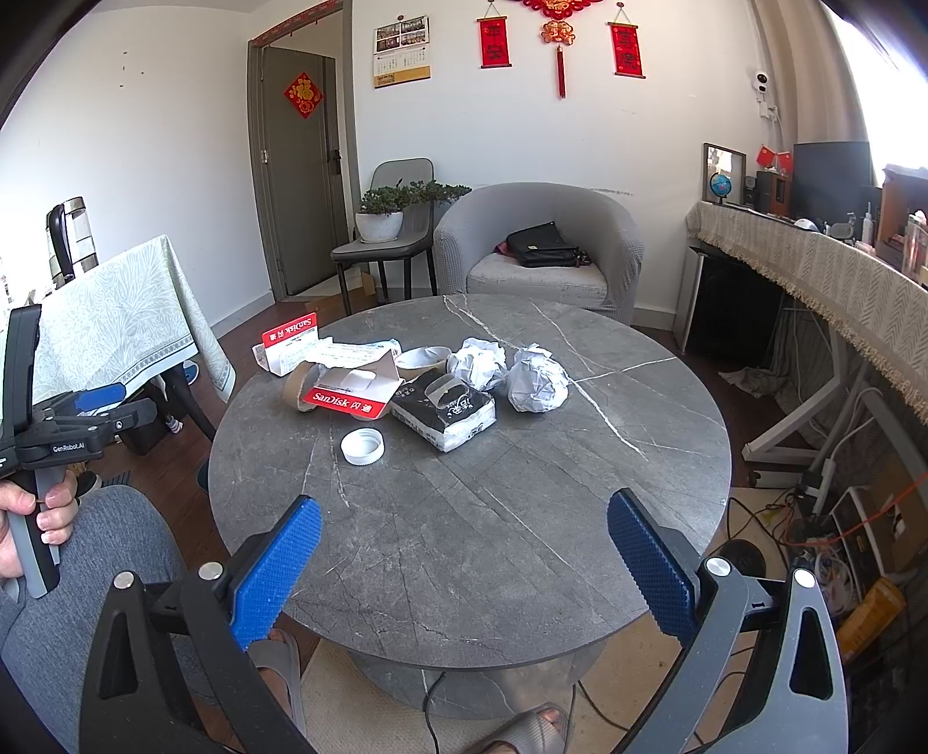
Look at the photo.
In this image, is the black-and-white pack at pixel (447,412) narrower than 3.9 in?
yes

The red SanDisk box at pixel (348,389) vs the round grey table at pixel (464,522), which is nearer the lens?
the round grey table

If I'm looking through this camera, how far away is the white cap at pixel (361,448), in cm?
25.3 cm

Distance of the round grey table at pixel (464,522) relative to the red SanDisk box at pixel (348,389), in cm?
14.9 cm

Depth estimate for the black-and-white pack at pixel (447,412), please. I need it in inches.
9.9 in

